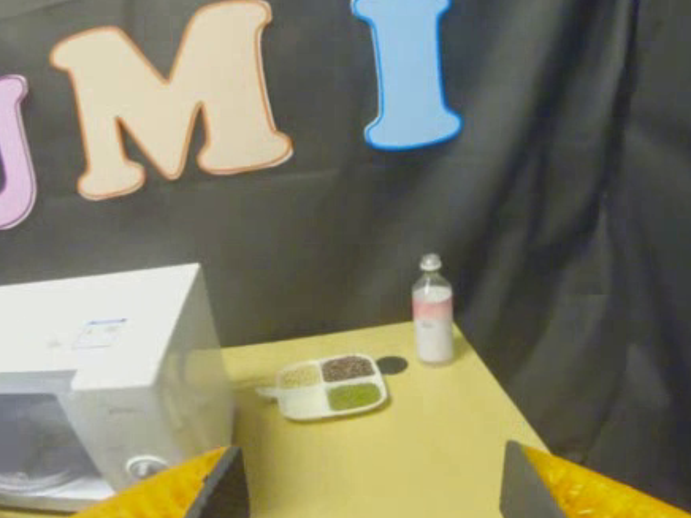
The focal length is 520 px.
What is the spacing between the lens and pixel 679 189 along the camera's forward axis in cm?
67.7

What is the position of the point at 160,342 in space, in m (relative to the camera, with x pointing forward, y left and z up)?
(0.453, 0.176, -0.091)

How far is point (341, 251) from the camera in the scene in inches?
34.07

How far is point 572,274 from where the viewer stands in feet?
3.01

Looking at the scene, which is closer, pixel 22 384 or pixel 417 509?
pixel 22 384

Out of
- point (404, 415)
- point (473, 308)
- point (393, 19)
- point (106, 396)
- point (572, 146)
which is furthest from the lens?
point (473, 308)

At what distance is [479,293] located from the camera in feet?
3.00

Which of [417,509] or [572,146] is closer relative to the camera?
[417,509]

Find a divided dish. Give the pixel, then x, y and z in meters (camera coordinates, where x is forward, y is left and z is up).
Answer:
(333, 387), at (0.740, 0.019, -0.220)

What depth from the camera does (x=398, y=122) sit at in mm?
792

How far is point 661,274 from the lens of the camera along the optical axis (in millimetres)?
744

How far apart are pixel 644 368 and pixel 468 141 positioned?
588 mm

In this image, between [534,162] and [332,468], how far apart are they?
2.140 ft

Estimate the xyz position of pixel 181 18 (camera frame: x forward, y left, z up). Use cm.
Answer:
(69.5, 26.9, 43.3)

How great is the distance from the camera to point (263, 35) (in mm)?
722

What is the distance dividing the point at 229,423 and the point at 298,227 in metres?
0.38

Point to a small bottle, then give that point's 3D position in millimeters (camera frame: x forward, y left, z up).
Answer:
[433,311], at (742, -131, -89)

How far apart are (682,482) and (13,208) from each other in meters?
1.32

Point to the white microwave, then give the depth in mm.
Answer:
(56, 358), 425 mm

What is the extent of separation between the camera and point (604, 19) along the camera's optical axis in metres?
0.72
